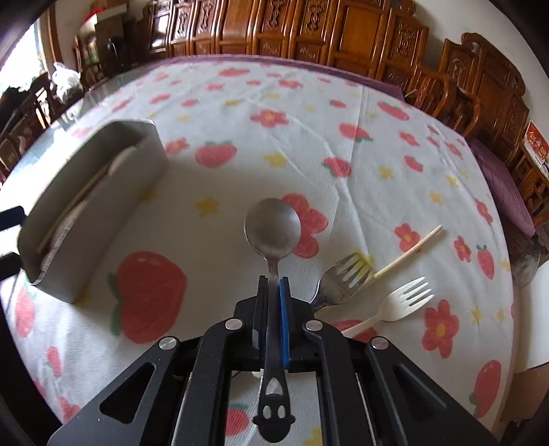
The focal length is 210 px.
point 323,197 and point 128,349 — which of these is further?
point 323,197

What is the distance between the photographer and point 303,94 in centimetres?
33.5

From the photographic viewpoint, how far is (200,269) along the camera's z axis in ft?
0.523

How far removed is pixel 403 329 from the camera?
13.7 cm

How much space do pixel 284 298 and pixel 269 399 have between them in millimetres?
49

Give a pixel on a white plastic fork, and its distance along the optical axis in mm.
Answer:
(400, 302), 143 mm

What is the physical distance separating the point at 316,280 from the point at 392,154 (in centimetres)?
22.0

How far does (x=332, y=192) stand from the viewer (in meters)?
0.206

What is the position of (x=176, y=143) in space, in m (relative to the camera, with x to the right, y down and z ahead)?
(-0.128, -0.116, 0.241)

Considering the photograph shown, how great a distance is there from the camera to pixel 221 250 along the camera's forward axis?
0.553ft

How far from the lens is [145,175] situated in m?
0.184

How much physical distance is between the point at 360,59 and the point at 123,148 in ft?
3.701

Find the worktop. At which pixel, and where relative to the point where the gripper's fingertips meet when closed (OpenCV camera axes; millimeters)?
(240, 113), offset (-50, -215, 153)

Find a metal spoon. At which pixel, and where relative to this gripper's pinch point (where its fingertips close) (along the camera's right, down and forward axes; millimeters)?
(273, 228), offset (-1, -39, 27)

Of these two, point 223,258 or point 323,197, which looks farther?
point 323,197

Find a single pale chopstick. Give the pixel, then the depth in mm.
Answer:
(408,252), 171 mm

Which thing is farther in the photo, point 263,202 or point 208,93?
point 208,93

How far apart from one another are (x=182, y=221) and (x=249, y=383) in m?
0.146

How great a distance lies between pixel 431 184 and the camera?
230mm

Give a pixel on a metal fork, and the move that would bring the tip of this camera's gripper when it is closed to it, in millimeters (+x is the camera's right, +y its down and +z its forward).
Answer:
(338, 280), offset (46, -1, 16)

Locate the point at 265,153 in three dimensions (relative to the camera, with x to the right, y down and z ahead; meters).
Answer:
(-0.009, -0.089, 0.232)

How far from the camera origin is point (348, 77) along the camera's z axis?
73.6 centimetres
